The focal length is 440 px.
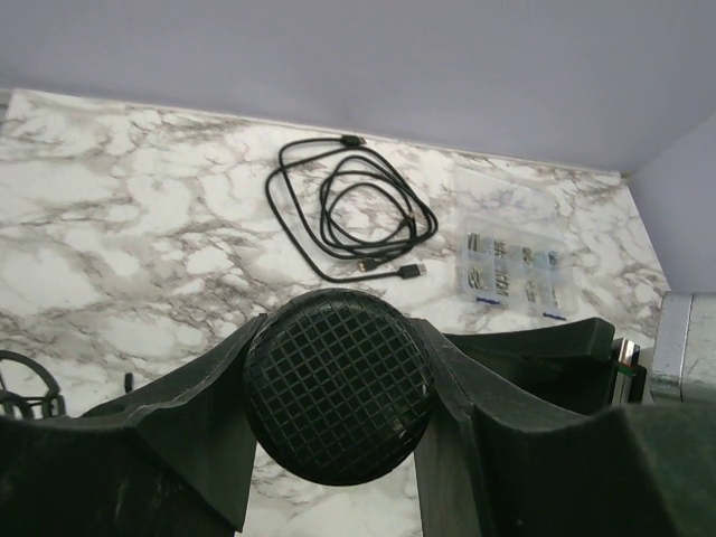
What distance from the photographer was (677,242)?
2.828ft

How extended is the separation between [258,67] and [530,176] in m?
0.54

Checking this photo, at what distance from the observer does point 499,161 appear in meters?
0.84

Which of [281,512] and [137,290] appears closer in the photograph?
[281,512]

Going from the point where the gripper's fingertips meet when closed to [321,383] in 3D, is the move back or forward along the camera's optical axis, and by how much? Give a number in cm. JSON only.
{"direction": "back", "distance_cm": 4.8}

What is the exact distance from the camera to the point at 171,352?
51.3 cm

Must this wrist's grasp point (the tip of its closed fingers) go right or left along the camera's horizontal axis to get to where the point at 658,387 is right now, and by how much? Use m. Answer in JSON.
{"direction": "right", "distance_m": 0.108}

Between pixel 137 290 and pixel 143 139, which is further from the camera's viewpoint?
pixel 143 139

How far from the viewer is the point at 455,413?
0.238ft

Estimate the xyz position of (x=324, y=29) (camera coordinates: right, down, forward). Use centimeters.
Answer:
(-4.8, -32.5, 57.9)

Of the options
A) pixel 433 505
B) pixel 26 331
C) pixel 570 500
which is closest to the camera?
pixel 570 500

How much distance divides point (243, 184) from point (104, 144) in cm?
19.2

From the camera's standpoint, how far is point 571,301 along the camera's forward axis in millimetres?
740

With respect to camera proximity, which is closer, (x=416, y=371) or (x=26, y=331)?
(x=416, y=371)

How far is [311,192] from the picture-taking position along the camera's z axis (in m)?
0.67

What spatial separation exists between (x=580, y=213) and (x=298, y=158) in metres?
0.55

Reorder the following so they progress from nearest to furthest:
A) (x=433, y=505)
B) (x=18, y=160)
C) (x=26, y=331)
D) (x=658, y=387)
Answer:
1. (x=433, y=505)
2. (x=658, y=387)
3. (x=26, y=331)
4. (x=18, y=160)

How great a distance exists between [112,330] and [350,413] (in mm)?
495

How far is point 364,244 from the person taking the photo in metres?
0.65

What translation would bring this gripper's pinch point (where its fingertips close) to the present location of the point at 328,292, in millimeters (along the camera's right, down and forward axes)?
(-2, -14, -41)

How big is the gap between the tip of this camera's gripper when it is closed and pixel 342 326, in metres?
0.05

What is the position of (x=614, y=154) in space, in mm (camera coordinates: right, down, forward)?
(520, -244, 889)

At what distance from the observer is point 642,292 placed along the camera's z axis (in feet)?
2.64

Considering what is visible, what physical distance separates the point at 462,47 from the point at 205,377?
65.8 cm

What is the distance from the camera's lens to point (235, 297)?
566mm

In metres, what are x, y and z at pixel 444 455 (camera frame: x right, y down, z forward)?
(0.015, 0.034, 0.081)

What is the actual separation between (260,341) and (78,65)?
673 mm
